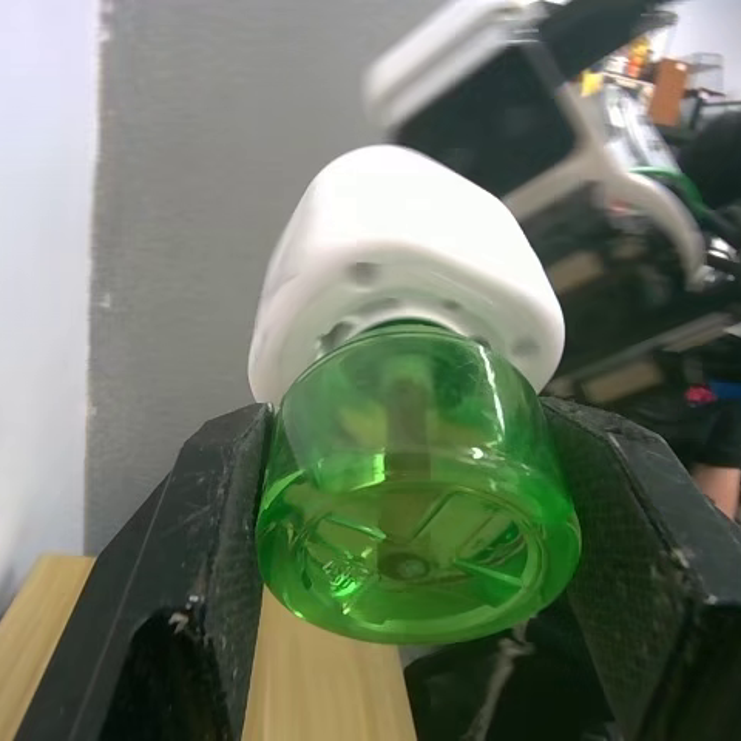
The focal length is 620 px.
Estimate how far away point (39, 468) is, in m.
0.488
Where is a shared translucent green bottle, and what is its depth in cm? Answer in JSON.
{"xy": [416, 524], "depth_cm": 7.8}
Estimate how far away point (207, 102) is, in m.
0.558
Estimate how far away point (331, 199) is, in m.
0.110
